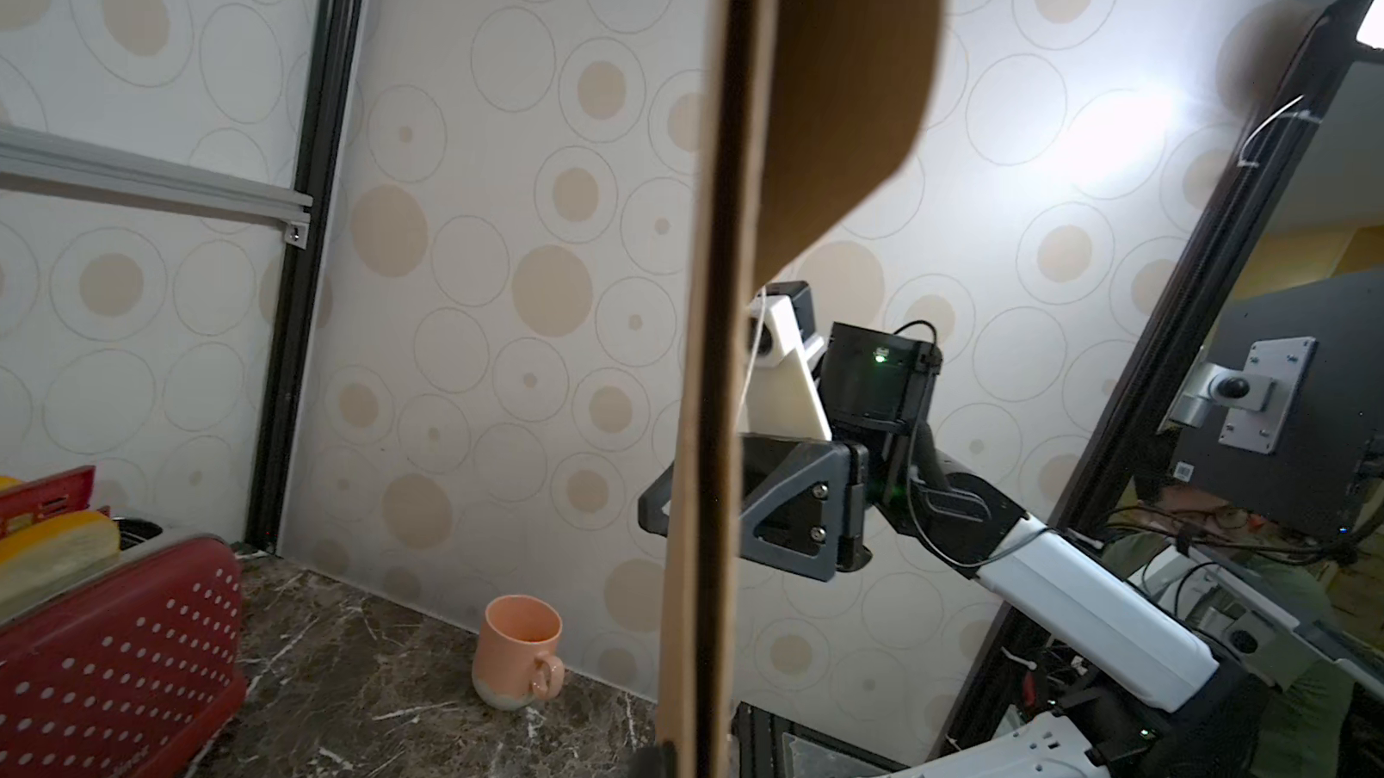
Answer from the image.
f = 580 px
Question: Want the red toaster closer to the image centre? Push it from which side, left or right?
A) left
B) right
Answer: A) left

Question: After turning this image a quarter turn counterclockwise, is the red toaster below or above the pink mug?
A) above
B) below
Answer: B) below

Question: Someone ordered these by distance from the lens, farthest first: the red toaster, then the pink mug. Is that correct or wrong?
A) wrong
B) correct
Answer: A) wrong

Question: If you ran a tape measure from the lens to each object, which of the red toaster or the pink mug would give the smaller reading?
A) the red toaster
B) the pink mug
Answer: A) the red toaster

